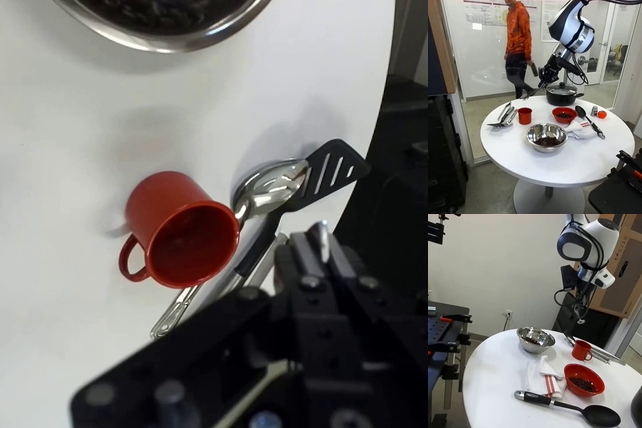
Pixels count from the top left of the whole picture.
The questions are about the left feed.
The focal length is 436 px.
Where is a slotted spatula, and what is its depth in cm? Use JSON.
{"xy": [332, 172], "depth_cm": 45.5}
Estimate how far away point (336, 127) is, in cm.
48.9
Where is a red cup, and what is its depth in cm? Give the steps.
Location: (191, 243)
Opposite edges: (125, 221), (237, 241)
Size in the image = sqrt((237 - 125)**2 + (241 - 221)**2) = 114 px
Physical size ~ 10.4 cm
Distance from the camera = focal length * physical size / size in the image = 436 * 10.4 / 114 = 39.8 cm
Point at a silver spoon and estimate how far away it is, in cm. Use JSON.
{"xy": [321, 236], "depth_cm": 16.4}
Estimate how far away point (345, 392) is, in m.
0.078
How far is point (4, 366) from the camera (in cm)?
44.3
